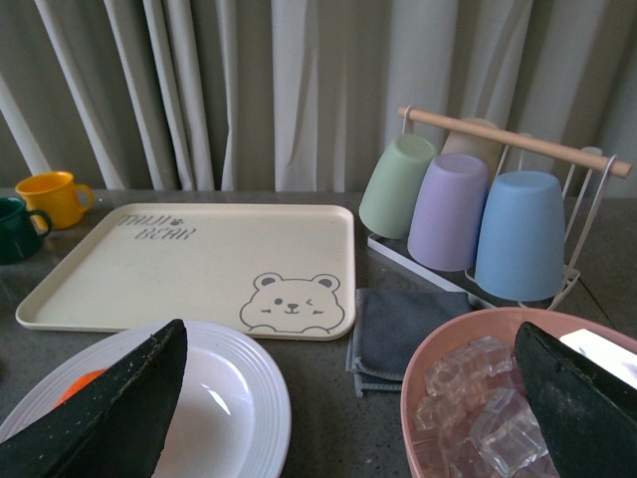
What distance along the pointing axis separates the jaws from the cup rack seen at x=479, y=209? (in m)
About 0.266 metres.

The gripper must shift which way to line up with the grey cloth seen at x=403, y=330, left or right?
Right.

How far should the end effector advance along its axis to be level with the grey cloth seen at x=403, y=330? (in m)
About 0.223 metres.

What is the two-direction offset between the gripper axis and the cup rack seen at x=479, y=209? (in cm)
Right 14.3 centimetres, down 9.0 centimetres.

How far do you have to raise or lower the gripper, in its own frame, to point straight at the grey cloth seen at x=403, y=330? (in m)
Down 0.202 metres.

